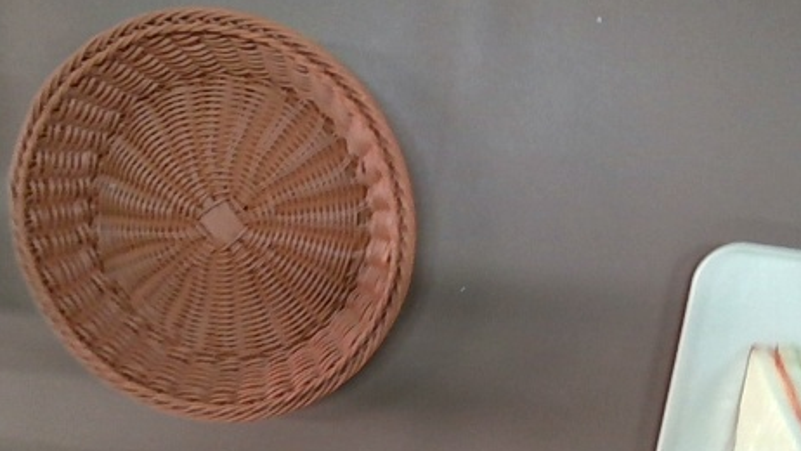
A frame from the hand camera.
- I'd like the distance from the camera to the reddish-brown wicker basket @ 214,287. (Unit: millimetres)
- 534 mm
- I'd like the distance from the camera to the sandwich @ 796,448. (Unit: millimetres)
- 538 mm
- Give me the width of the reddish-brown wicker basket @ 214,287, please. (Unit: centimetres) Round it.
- 29 cm
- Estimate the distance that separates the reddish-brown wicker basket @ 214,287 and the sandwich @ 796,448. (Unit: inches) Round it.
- 19 in
